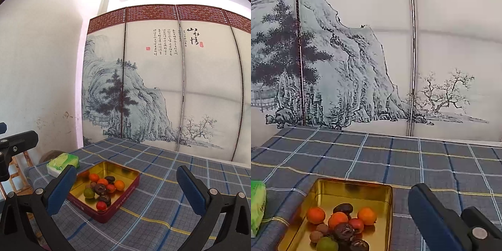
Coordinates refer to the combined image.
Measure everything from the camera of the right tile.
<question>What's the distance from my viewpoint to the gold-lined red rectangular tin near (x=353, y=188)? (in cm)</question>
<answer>Approximately 50.4 cm</answer>
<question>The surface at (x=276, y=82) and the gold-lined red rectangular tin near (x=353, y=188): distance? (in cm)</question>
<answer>Approximately 69.4 cm</answer>
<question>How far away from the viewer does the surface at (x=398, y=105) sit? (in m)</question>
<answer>Approximately 1.012 m</answer>
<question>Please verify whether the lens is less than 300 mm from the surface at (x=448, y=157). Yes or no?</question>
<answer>No</answer>
